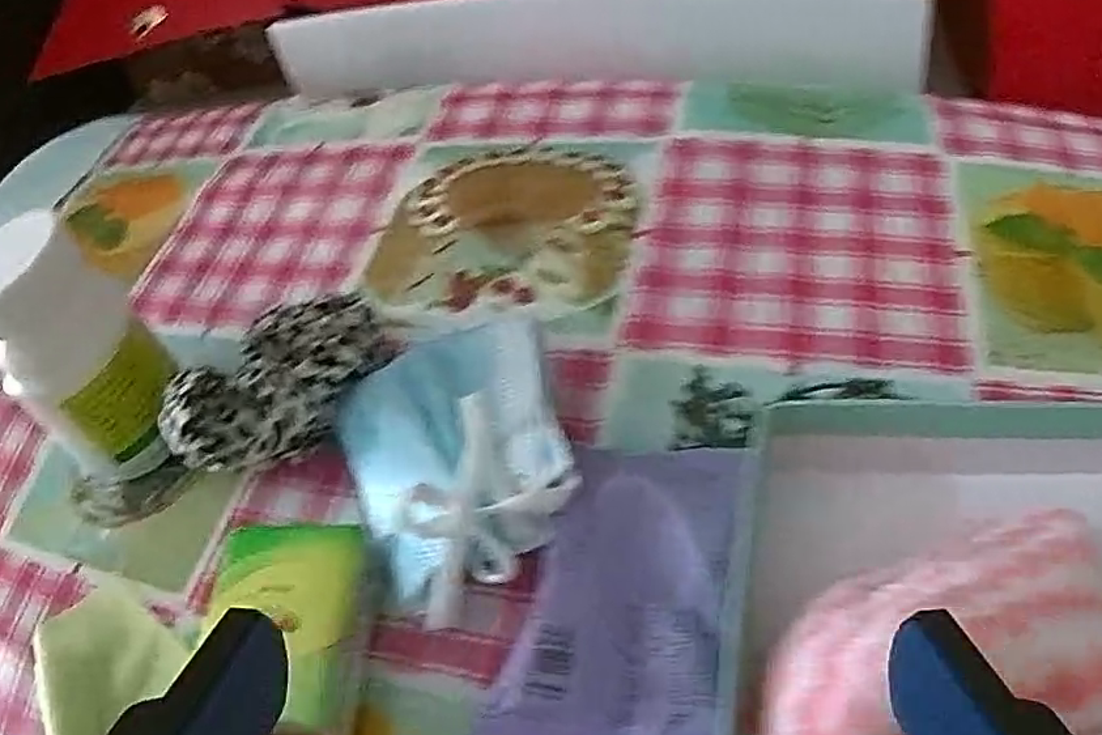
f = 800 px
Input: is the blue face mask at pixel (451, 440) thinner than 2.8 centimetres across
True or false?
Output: false
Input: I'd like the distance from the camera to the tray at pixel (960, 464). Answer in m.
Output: Maybe 0.219 metres.
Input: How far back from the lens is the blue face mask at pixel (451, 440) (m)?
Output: The blue face mask at pixel (451, 440) sits about 0.236 metres away.
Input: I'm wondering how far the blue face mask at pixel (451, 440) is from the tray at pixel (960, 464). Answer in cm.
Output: About 15.2 centimetres, straight-line.
